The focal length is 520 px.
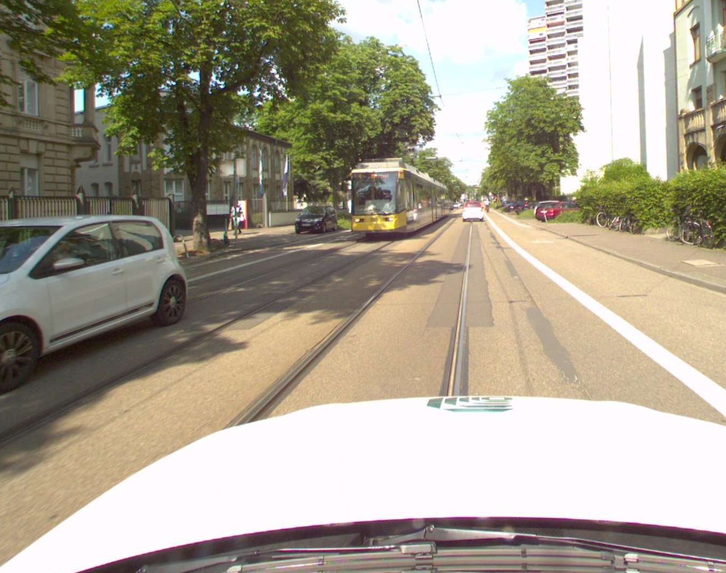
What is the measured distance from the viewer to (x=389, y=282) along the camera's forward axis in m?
10.5

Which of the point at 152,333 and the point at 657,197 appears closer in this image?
the point at 152,333

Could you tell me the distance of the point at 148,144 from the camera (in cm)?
2185

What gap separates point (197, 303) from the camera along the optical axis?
371 inches

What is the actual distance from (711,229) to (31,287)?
13.5 m

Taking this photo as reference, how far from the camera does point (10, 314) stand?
526 cm

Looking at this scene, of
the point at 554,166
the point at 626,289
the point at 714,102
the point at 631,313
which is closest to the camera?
the point at 631,313

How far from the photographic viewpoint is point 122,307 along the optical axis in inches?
262

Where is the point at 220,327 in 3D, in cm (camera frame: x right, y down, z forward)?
(-176, 48, 749)

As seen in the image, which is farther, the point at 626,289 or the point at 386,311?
the point at 626,289

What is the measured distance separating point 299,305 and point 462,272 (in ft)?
13.2

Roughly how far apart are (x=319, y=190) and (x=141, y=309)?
57.3m

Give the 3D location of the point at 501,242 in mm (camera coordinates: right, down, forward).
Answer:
(5217, -1557, 19035)

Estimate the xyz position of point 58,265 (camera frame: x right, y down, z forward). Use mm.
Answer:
(-2888, -255, 5829)

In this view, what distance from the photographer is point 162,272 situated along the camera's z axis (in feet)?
24.3

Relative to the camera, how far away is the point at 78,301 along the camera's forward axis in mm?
6013

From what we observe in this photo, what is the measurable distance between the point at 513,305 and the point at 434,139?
1775 inches

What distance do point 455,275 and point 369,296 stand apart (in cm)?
246

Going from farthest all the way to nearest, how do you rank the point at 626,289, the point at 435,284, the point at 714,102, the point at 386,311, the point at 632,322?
the point at 714,102 → the point at 435,284 → the point at 626,289 → the point at 386,311 → the point at 632,322

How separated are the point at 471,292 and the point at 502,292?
520 mm

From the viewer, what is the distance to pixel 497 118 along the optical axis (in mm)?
53475

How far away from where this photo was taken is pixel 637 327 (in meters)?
5.91

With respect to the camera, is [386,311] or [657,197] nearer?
[386,311]
